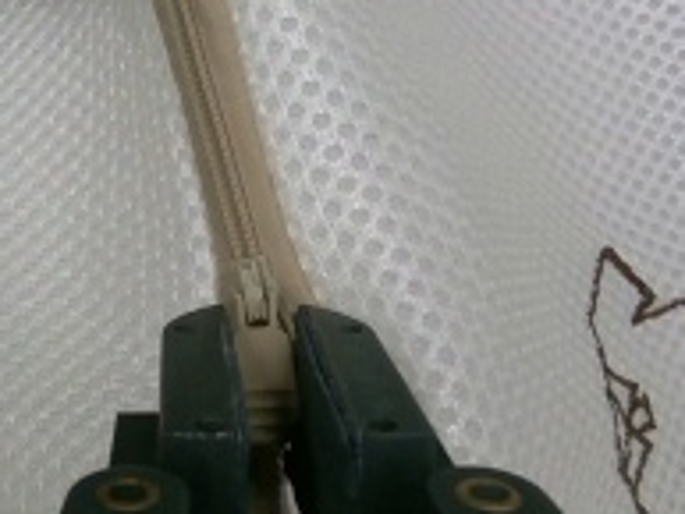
Q: How far apart, point to point, are the zipper seen at [196, 93] and pixel [534, 310]? I need it in inches.
A: 3.4 inches
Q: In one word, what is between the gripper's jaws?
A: Zipper
Q: If I'm looking through this camera, how far away is pixel [665, 278]? I need it in inches.
A: 7.2 inches
Q: Work out how far pixel [452, 54] is from the camera's viewpoint. I need it in inches.
A: 7.2 inches
Q: Need the camera-distance difference: pixel [644, 505] minus the zipper seen at [196, 93]. I need it in inches.
A: 2.2 inches
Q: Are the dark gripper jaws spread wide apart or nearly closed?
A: The jaws are nearly closed, with only a narrow gap between them.
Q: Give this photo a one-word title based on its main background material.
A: Mesh
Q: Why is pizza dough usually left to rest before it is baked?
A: To let the yeast make it rise
